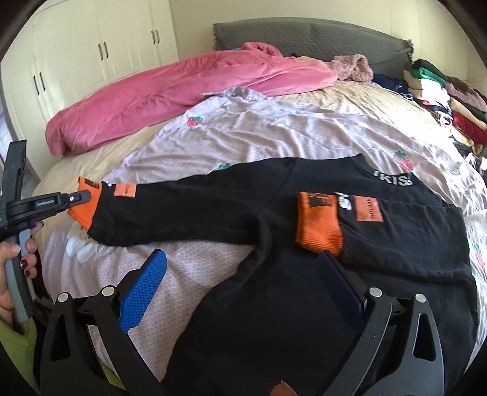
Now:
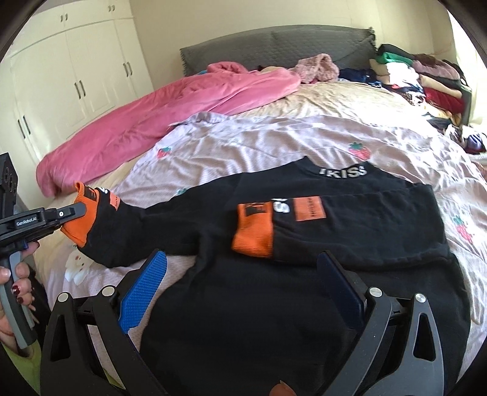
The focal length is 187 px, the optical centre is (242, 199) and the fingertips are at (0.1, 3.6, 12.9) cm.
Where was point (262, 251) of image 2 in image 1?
[332, 249]
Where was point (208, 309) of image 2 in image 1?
[270, 314]
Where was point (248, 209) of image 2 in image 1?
[312, 200]
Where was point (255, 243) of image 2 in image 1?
[324, 239]
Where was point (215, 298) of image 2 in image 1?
[279, 301]
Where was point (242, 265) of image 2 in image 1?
[308, 263]
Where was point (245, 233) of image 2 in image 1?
[313, 226]
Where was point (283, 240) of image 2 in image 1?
[351, 239]
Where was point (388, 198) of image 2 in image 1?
[430, 213]
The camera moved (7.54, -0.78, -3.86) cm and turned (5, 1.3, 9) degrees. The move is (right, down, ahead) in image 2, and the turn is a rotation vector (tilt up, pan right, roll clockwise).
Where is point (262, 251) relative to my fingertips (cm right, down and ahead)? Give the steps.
In image 1: (332, 249)
Lens distortion: too large to triangulate
Depth ≈ 21.3 cm
Right of the camera ≈ 2.4 cm
Down from the camera ≈ 6.1 cm
From the fingertips = (right, down, depth) - fingertips = (2.4, 6.1, 21.3) - (0.1, 3.6, 12.9) = (2.3, 2.5, 8.4) cm
Between the fingers? no
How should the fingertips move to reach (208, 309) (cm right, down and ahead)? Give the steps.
In image 1: (270, 314)
Lens distortion: too large to triangulate
Depth ≈ 17.3 cm
Right of the camera ≈ -3.6 cm
Down from the camera ≈ 11.8 cm
From the fingertips = (right, down, depth) - fingertips = (-3.6, 11.8, 17.3) - (0.1, 3.6, 12.9) = (-3.7, 8.2, 4.4) cm
Between the fingers? no
